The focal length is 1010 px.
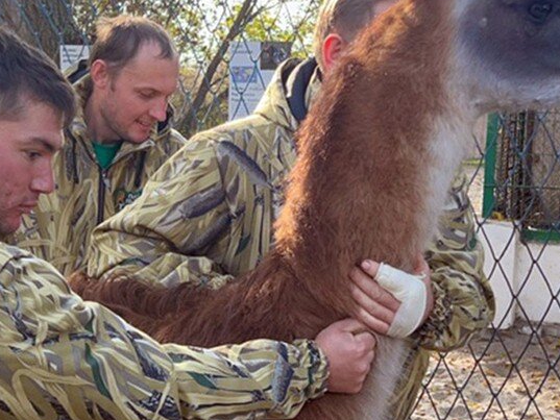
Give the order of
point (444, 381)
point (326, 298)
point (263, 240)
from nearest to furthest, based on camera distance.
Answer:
1. point (326, 298)
2. point (263, 240)
3. point (444, 381)

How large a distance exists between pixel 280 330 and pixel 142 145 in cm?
138

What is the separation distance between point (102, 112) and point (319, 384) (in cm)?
163

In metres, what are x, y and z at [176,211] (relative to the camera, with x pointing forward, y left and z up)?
(2.54, 0.26, 0.00)

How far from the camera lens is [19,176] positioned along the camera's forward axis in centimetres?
186

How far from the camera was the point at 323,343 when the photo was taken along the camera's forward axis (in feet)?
7.01

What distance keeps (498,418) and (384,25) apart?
4374 millimetres

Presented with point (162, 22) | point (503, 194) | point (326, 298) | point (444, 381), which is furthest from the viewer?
point (503, 194)

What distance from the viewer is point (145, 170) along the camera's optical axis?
3472 millimetres

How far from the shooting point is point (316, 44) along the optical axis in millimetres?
2754

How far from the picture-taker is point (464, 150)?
237 cm

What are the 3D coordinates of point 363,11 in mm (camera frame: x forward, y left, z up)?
(2660, -218, 519)

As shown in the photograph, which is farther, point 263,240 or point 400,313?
point 263,240

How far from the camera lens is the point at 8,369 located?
163cm

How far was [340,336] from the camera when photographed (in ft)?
7.07

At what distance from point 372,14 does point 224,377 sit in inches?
47.4

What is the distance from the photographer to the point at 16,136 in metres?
1.84

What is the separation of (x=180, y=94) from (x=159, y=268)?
2.48 metres

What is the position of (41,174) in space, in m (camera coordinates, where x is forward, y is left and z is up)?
(1.89, 0.45, 0.07)

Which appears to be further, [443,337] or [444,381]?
[444,381]

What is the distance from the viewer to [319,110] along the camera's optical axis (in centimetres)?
235

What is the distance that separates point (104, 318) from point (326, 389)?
1.83 ft

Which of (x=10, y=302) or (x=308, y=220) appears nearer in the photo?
(x=10, y=302)
